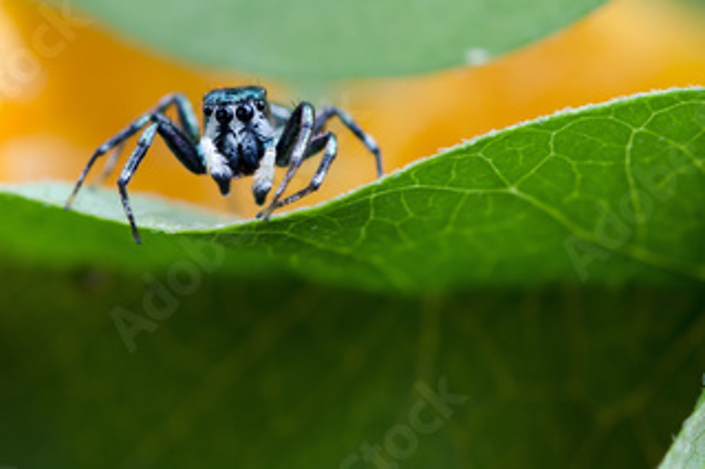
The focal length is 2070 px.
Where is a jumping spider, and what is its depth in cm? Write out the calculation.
Position in the image: (234, 144)
Edge pixels: (93, 153), (371, 137)
Span in the image = sqrt((371 - 93)**2 + (153 - 137)**2) = 278 px
Actual span ~ 1.1 cm
Distance = focal length * actual span / span in the image = 2070 * 1.1 / 278 = 8.2 cm
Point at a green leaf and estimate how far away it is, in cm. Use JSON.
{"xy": [329, 309], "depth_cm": 7.0}
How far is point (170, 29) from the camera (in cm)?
7.8
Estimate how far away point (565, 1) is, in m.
0.067
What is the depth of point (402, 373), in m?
0.069
